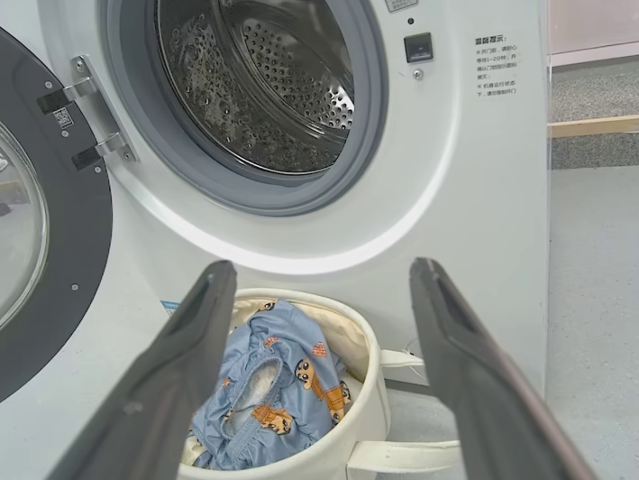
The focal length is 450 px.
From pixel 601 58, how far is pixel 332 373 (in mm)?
1133

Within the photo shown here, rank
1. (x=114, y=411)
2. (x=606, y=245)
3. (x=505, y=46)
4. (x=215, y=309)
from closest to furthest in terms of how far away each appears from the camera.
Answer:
(x=114, y=411) → (x=215, y=309) → (x=505, y=46) → (x=606, y=245)

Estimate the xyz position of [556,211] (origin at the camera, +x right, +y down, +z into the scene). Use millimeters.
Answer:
(497, -60, 928)

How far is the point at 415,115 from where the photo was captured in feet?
1.37

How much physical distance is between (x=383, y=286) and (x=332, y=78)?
436mm

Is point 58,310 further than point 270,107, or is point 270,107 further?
point 270,107

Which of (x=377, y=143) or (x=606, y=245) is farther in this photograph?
(x=606, y=245)

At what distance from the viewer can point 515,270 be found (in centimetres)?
45.9

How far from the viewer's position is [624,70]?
3.643 ft

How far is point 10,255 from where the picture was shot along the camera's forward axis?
51.3 centimetres

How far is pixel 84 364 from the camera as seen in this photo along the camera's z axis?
0.95m

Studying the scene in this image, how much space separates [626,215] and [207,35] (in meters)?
0.87

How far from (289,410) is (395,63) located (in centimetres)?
37.4

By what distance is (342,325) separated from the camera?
557mm

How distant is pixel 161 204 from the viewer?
646mm

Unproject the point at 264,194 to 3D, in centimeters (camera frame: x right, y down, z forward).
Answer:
(-7.3, -6.0, 58.2)

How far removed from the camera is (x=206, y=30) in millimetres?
765

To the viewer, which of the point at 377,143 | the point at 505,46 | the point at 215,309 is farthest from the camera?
the point at 377,143

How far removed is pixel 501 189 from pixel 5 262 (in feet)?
1.78

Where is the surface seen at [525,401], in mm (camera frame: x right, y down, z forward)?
(32, 25, 70)

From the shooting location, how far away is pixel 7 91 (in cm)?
46.9

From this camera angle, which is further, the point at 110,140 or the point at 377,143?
the point at 110,140

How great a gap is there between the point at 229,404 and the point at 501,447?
1.589ft
